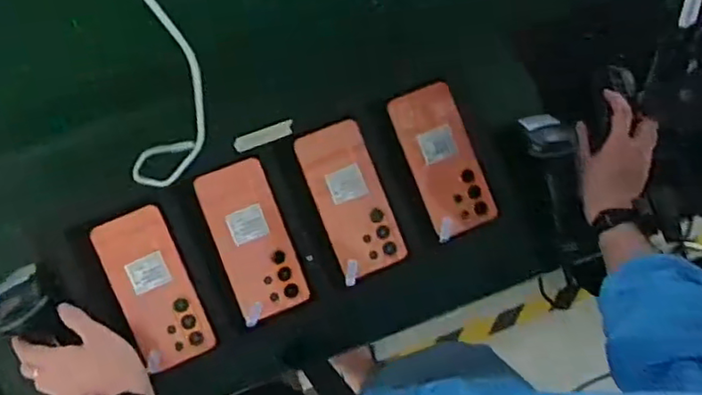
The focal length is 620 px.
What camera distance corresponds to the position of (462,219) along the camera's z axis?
70.2 centimetres

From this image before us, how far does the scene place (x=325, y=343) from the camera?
2.230 ft

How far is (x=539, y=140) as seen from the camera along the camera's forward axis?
70.1cm

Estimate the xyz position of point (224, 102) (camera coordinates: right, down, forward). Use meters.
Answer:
(-0.135, -0.102, 0.669)

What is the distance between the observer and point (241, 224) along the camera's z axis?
2.233ft

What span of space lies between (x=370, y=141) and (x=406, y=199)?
0.077 m

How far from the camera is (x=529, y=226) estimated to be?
701 mm

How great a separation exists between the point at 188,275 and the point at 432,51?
36.9 centimetres

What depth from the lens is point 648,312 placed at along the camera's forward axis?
0.525 metres

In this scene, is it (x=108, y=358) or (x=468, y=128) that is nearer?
(x=108, y=358)

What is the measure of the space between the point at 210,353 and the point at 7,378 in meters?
0.240

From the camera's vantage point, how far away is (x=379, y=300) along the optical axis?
2.266ft

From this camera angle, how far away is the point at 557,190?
69.5cm

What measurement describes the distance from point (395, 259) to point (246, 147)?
0.673 ft

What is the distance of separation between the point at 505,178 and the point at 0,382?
613 millimetres

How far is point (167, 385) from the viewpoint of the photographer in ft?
2.160

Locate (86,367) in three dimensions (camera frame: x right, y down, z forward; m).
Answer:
(-0.263, 0.169, 0.620)

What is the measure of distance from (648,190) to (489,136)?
0.639 feet

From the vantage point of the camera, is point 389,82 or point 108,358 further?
point 389,82

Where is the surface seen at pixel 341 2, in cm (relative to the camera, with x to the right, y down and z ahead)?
(-1.0, -21.3, 68.1)
